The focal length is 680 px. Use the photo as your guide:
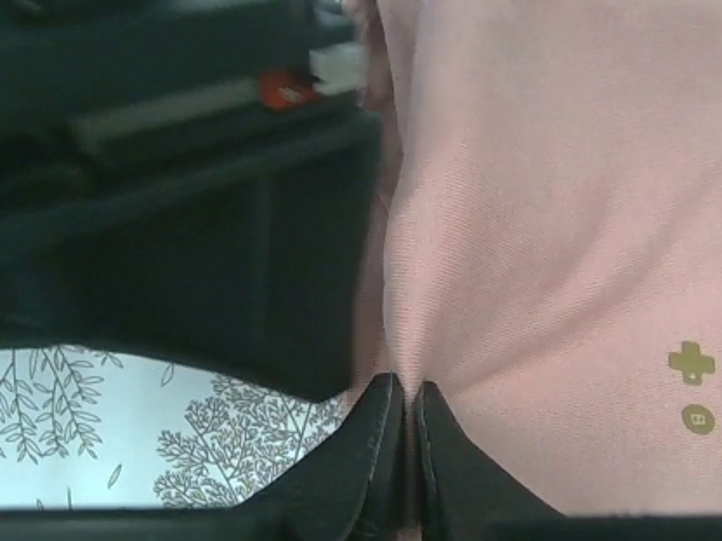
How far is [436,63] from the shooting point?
0.518 ft

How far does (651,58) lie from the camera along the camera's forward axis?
0.576 feet

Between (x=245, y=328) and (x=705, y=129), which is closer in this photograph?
(x=245, y=328)

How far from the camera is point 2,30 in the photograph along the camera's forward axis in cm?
8.6

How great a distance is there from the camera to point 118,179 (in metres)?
0.101

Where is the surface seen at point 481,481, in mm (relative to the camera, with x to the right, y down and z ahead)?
(16, 27, 86)

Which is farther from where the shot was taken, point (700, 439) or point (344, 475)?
point (700, 439)

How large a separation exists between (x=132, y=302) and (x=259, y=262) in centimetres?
2.6

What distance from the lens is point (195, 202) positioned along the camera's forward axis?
4.68 inches

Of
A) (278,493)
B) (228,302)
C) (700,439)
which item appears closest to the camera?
(278,493)

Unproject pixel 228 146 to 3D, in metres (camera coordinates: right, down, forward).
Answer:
(-0.021, -0.019, 0.111)

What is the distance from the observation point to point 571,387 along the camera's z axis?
161 mm

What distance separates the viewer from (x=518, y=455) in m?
0.160

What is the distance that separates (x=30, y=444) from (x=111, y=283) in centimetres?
13.5

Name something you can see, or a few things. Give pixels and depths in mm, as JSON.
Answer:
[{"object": "pink shirt", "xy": [616, 148], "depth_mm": 172}]

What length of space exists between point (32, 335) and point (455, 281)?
86 millimetres

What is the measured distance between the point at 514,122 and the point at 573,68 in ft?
0.080

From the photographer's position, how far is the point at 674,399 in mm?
159
